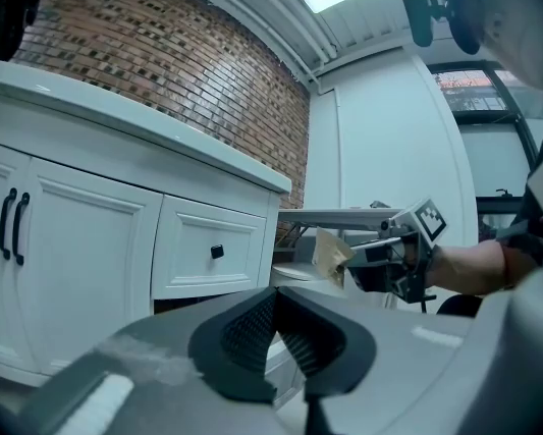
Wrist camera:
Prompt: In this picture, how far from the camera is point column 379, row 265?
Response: 19.1 cm

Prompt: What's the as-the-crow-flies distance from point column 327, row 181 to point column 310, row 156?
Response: 33.9 cm

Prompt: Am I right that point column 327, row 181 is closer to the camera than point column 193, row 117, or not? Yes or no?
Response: no

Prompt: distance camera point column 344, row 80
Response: 121.2 cm

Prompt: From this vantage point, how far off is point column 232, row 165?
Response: 34.6 cm

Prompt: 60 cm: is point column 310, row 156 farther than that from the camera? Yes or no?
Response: yes

